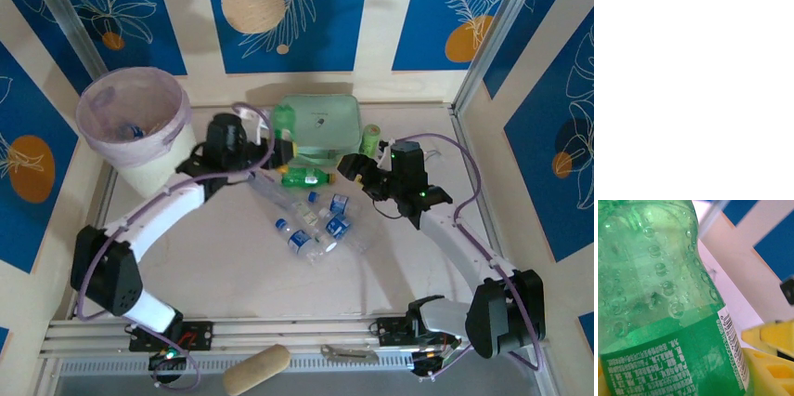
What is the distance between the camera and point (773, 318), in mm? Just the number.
685

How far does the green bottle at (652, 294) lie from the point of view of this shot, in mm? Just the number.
66

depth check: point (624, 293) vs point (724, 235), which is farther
point (724, 235)

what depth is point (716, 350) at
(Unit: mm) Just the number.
62

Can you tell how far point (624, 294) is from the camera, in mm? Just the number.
69

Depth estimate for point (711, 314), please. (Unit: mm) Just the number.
66

